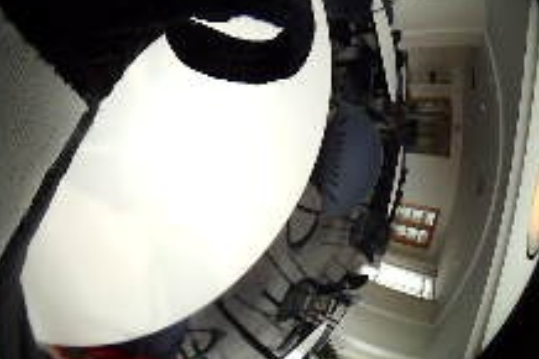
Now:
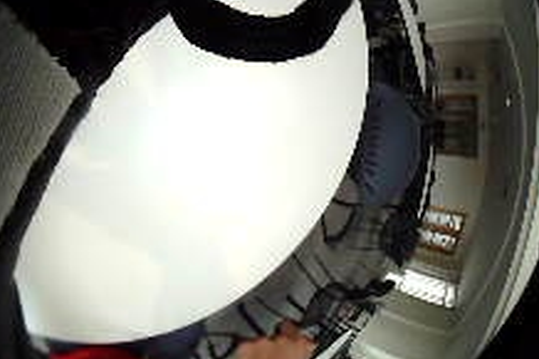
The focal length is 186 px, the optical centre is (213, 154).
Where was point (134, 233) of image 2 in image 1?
[139, 268]
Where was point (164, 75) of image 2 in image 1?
[153, 164]
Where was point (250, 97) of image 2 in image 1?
[217, 170]
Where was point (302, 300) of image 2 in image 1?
[277, 295]
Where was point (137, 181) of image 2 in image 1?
[140, 237]
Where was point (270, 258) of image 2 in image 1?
[234, 272]
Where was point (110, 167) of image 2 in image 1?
[121, 230]
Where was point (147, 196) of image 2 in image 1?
[147, 245]
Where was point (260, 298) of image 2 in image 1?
[238, 295]
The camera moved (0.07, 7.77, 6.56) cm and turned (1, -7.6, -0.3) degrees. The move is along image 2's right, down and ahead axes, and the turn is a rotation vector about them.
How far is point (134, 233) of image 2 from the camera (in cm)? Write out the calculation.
In image 1: (139, 268)
Lens distortion: too large to triangulate
Estimated depth ≈ 14.1 cm
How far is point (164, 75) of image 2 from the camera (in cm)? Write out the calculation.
In image 1: (153, 164)
Lens distortion: too large to triangulate
Estimated depth ≈ 14.0 cm
